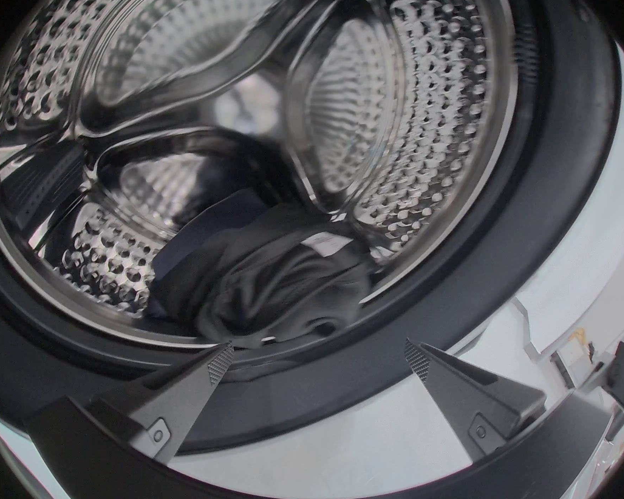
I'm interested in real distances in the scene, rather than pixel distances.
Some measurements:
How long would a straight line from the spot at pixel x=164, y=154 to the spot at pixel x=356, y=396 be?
33.4 cm.
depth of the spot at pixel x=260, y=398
10.4 cm.
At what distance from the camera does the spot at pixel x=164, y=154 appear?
18.4 cm.
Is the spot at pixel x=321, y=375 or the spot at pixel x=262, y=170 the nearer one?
The spot at pixel x=321, y=375.
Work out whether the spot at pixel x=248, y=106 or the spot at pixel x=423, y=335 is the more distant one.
The spot at pixel x=248, y=106.
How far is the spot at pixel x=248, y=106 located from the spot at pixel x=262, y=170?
8.9 cm.
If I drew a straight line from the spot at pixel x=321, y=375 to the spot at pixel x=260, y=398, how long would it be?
4.9 cm.
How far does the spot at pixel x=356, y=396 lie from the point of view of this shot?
10.9 cm.
